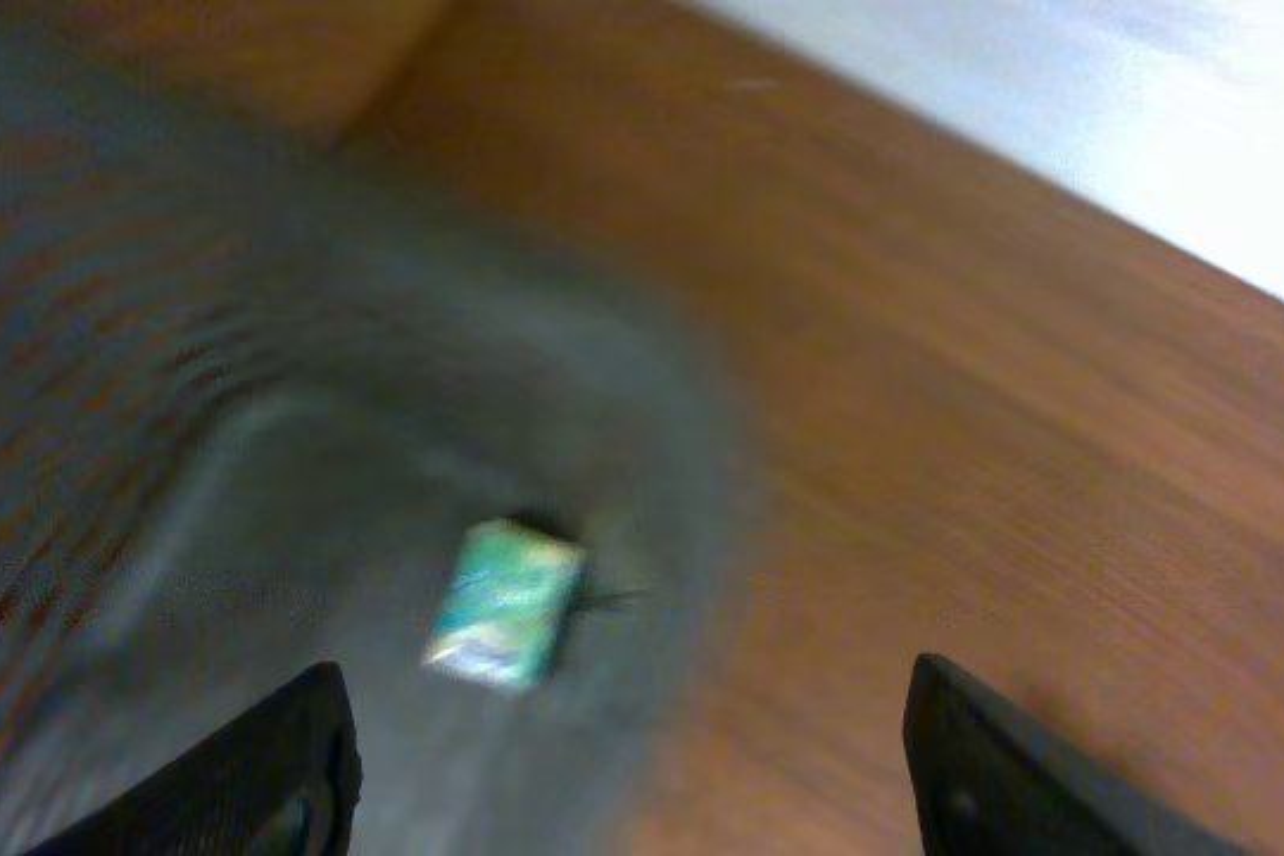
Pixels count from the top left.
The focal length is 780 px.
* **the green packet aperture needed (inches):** 2
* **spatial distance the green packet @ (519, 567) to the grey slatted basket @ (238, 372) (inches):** 8
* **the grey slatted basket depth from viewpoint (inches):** 17
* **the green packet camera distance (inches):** 16
